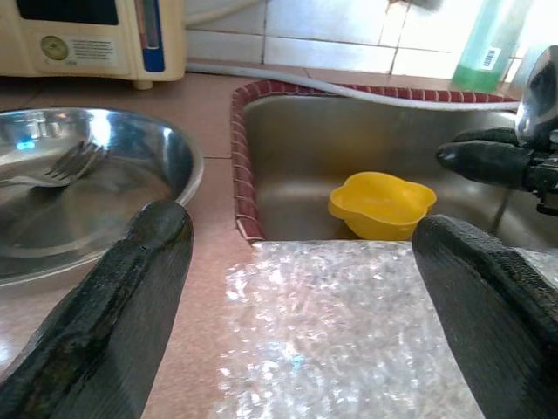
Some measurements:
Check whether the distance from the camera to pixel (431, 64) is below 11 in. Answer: Nope
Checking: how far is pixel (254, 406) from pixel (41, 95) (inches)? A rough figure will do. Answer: Approximately 13 in
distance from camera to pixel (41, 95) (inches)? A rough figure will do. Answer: Approximately 13 in
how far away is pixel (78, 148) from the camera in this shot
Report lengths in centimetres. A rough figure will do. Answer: Approximately 23 cm
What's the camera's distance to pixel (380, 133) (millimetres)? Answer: Approximately 470 mm
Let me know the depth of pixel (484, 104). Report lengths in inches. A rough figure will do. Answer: Approximately 19 in
